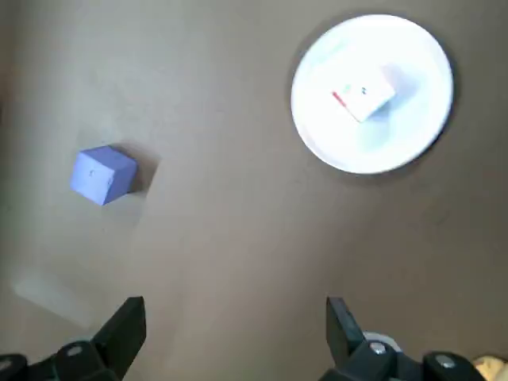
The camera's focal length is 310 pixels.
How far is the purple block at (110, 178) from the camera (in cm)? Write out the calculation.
Physical size ≈ 8.3 cm
Edge pixels: (76, 161), (129, 188)
Size in the image = sqrt((129 - 76)^2 + (188 - 161)^2) = 59 px
Distance = focal length * physical size / size in the image = 310 * 8.3 / 59 = 43.6 cm
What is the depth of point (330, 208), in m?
0.439
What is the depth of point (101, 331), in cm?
10.8
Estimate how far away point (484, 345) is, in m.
0.451
